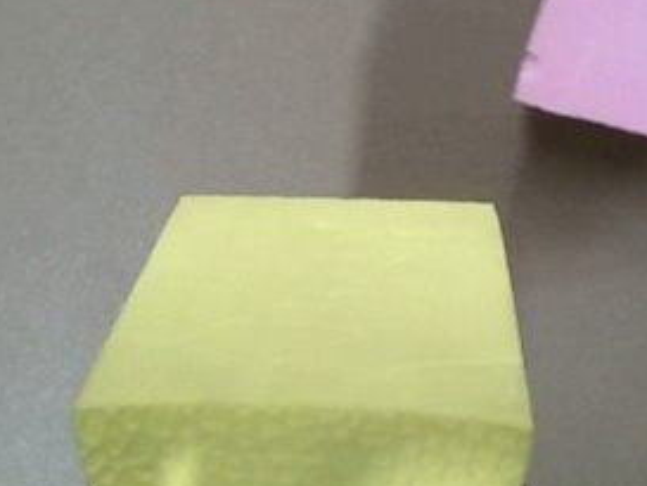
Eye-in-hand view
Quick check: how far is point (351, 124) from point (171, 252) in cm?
Approx. 9.3 cm

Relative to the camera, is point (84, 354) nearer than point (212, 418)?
No

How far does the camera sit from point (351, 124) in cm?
Approx. 23.5 cm

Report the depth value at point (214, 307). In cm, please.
Approx. 13.8 cm

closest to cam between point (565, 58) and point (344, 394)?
Point (344, 394)

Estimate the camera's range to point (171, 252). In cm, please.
Approx. 15.4 cm

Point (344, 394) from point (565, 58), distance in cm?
Approx. 8.4 cm

